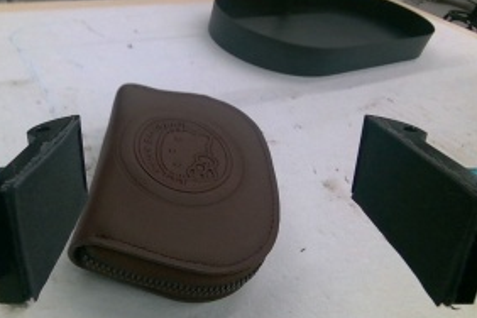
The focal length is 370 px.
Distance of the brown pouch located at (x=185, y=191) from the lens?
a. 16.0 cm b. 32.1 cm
a

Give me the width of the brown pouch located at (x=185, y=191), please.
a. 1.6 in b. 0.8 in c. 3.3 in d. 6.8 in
c

